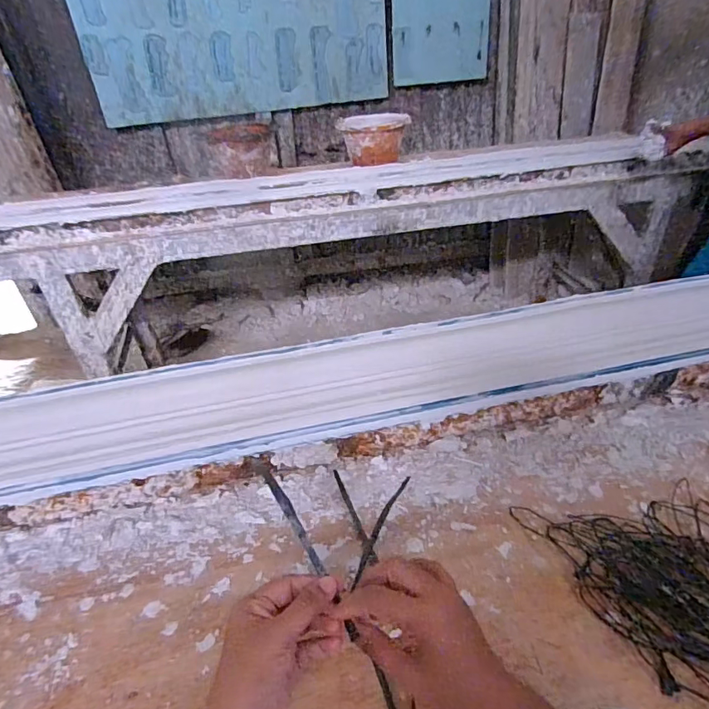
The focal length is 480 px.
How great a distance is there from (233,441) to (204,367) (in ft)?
0.508

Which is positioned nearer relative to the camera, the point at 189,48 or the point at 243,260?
the point at 189,48

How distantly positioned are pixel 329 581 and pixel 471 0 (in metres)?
2.387

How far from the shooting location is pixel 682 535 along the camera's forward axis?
45.9 cm

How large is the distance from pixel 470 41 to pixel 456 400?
2.117 m

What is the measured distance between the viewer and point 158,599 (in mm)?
449

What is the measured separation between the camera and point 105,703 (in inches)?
14.97

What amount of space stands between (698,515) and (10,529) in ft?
2.338

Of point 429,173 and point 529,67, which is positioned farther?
point 529,67

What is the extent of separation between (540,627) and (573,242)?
2282mm

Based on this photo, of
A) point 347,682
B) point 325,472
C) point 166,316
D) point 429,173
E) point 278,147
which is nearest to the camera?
point 347,682

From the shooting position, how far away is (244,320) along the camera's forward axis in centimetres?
242.4

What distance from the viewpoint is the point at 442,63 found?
2.122 meters

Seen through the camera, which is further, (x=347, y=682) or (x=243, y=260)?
(x=243, y=260)

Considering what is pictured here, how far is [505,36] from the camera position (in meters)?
2.048

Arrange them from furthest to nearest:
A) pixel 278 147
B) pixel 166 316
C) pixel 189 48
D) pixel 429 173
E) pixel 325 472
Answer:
1. pixel 166 316
2. pixel 278 147
3. pixel 189 48
4. pixel 429 173
5. pixel 325 472

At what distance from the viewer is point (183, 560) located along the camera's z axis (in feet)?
1.574

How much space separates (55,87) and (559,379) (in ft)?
7.329

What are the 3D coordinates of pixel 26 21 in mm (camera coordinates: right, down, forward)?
(-1192, -1213, 1742)

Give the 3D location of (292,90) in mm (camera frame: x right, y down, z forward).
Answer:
(-265, -1135, 2054)

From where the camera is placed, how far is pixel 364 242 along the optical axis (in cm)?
258.6

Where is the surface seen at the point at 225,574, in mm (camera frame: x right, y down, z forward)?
(-125, 213, 464)

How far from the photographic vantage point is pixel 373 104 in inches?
85.60
